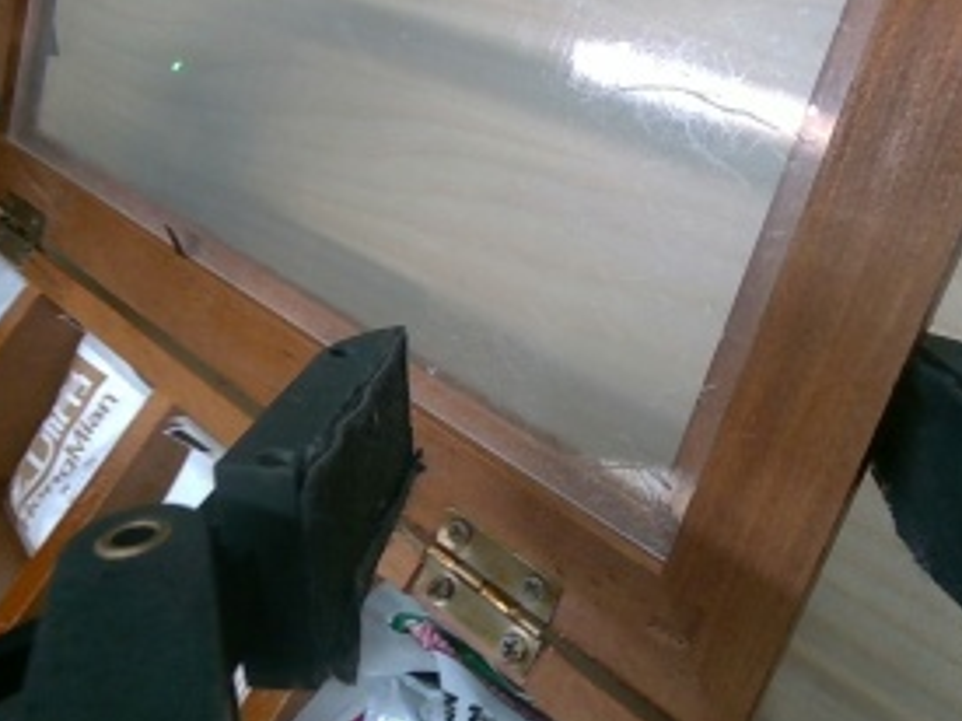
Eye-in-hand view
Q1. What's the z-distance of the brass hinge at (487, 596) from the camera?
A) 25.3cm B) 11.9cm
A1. B

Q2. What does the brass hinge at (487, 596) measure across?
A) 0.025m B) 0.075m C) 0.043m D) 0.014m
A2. D

